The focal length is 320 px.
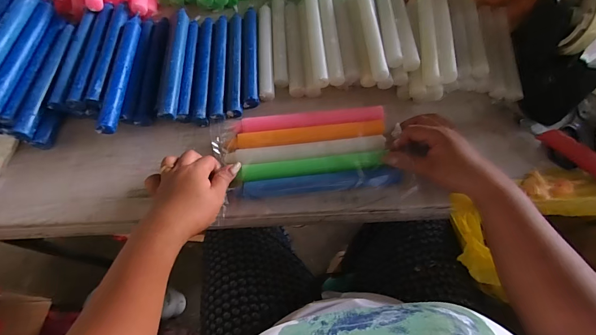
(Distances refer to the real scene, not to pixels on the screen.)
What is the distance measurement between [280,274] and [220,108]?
281 mm

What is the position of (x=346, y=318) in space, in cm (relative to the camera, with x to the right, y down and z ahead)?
(4.2, 13.0, 27.7)

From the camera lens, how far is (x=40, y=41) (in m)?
0.46

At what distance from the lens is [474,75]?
1.483ft

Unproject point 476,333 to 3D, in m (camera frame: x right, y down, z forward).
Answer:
(0.134, 0.124, 0.238)

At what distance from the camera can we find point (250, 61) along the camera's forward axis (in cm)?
47.0

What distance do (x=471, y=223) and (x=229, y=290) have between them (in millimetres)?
358

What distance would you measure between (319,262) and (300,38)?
0.91m

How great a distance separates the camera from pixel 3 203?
0.40m

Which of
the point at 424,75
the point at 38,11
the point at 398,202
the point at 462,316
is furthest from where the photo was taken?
the point at 38,11

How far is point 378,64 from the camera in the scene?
425 millimetres

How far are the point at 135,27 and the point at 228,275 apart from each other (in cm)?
41.1

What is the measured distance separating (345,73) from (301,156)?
0.15 m

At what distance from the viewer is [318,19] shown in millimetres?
488

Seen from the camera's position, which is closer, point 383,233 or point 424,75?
point 424,75

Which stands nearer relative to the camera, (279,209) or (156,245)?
(156,245)

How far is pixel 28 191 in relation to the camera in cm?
40.5

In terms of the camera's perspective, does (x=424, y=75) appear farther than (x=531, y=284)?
Yes

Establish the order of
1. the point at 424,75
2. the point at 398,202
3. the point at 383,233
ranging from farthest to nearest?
the point at 383,233, the point at 424,75, the point at 398,202

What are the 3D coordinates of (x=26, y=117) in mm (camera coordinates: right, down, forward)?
(-345, -64, 405)

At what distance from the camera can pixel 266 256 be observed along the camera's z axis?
0.54 m

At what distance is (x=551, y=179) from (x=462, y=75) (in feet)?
0.59

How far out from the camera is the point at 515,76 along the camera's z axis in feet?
1.51
